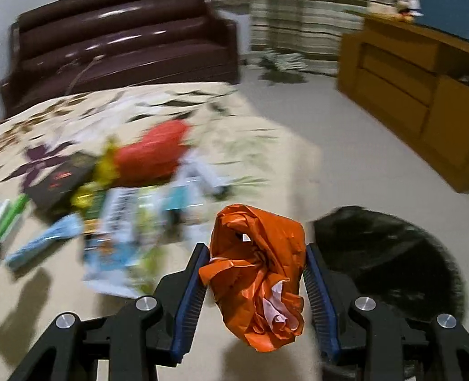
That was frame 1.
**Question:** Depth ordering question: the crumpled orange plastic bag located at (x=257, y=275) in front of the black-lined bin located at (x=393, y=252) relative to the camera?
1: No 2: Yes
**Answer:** 2

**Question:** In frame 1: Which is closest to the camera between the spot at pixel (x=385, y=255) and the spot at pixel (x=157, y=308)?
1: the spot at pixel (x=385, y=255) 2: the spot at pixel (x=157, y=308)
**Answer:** 2

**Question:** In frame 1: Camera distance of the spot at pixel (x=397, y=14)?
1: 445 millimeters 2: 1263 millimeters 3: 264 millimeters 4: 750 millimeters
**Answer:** 2

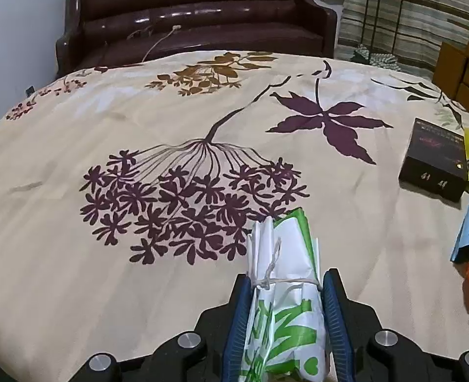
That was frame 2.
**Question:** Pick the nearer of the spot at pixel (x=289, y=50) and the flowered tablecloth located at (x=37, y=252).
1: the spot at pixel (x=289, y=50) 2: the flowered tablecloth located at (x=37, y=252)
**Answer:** 2

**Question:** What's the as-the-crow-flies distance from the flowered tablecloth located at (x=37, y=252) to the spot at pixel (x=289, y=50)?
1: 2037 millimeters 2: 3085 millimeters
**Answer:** 1

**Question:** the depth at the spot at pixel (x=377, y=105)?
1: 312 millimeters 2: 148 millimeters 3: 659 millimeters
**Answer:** 1

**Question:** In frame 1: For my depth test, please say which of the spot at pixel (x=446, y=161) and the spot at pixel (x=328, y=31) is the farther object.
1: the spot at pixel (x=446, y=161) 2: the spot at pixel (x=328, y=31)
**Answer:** 2

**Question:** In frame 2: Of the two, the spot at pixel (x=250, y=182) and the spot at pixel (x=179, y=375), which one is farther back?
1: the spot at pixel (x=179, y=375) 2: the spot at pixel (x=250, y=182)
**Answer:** 2

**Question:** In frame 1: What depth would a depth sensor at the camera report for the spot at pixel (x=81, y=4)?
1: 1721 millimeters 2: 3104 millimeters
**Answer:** 1

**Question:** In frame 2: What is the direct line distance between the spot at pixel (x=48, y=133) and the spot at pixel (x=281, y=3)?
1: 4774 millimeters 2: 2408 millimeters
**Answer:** 2

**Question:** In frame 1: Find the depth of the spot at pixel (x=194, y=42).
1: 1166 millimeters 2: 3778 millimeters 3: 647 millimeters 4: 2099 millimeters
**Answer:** 4

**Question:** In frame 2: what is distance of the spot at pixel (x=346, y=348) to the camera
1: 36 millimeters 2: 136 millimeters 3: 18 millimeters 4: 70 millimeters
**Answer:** 4

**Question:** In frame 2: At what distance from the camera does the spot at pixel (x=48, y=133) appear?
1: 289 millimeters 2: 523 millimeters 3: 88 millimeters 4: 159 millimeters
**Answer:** 1

